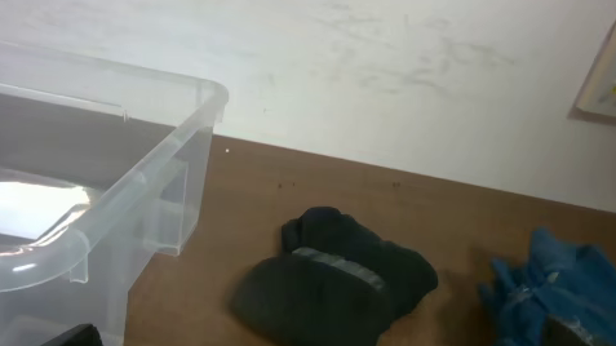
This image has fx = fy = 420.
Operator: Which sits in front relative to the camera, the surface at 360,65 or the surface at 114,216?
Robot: surface at 114,216
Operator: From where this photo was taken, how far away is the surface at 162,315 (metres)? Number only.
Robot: 0.307
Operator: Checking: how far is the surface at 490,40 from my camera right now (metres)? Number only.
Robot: 0.564
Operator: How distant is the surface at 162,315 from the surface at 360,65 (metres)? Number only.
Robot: 0.419
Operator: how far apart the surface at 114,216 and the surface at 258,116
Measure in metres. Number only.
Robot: 0.450
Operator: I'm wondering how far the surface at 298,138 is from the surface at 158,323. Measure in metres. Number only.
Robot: 0.386
